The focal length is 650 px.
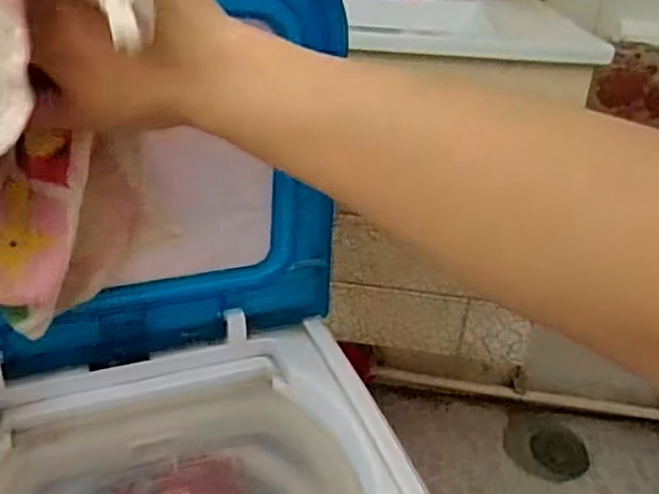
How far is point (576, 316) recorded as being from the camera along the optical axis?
231 millimetres

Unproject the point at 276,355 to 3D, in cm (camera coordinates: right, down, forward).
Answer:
(-4.0, 7.7, 46.9)

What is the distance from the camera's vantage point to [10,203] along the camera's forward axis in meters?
0.344

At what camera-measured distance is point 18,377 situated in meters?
0.408

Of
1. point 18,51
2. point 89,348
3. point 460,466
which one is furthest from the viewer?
point 460,466

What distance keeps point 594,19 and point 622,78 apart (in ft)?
0.421

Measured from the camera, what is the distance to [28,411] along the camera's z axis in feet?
1.343

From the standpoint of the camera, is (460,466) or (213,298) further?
(460,466)

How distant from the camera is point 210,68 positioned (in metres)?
0.284

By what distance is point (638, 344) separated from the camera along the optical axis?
0.705 ft

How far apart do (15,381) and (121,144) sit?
0.558 ft

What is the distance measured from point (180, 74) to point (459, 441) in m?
1.137

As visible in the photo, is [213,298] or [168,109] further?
[213,298]

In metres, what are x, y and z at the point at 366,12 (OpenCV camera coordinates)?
(0.055, -0.365, 1.003)

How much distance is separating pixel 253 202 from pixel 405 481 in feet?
0.652

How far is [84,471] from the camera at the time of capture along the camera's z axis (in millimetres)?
429

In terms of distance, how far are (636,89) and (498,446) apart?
0.711 meters

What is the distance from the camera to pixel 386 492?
1.250 ft

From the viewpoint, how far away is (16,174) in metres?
0.345

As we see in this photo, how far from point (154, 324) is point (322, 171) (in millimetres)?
223

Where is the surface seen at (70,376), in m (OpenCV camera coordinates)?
(-0.173, 0.086, 0.427)

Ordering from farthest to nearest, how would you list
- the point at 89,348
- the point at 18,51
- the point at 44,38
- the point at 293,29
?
the point at 89,348, the point at 293,29, the point at 44,38, the point at 18,51

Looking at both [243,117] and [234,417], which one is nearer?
[243,117]
